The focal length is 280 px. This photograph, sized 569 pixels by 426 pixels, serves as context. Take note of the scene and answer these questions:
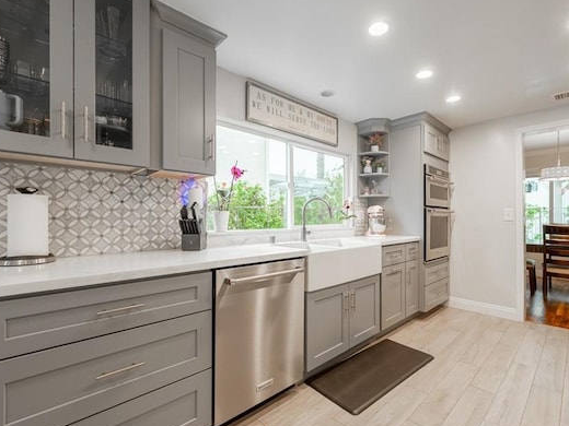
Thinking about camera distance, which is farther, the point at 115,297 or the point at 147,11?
the point at 147,11

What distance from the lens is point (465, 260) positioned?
3.37 meters

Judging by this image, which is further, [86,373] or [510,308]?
[510,308]

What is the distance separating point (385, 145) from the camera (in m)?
3.44

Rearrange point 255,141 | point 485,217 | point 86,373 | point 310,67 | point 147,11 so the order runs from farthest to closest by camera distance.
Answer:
point 485,217, point 255,141, point 310,67, point 147,11, point 86,373

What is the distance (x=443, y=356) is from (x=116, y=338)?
2381 millimetres

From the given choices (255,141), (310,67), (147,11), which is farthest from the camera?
(255,141)

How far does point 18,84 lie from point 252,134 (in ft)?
5.05

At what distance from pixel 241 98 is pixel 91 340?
6.36 ft

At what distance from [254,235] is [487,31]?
2.18 m

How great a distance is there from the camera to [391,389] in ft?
6.02

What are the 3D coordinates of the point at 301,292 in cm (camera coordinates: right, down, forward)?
(12, 53, 186)

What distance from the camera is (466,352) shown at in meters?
2.28

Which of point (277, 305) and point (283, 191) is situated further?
point (283, 191)

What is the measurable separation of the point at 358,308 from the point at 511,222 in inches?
87.6

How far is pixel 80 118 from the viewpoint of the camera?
140cm

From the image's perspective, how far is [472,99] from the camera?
268cm

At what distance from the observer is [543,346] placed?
2.32 m

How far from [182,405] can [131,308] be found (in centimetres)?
56

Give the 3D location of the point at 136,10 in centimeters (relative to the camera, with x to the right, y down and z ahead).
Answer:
(-77, -106, 156)

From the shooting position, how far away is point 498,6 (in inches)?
58.4

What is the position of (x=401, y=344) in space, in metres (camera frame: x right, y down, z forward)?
(1.08, 1.22, 2.47)

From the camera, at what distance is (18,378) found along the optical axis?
1.01 m
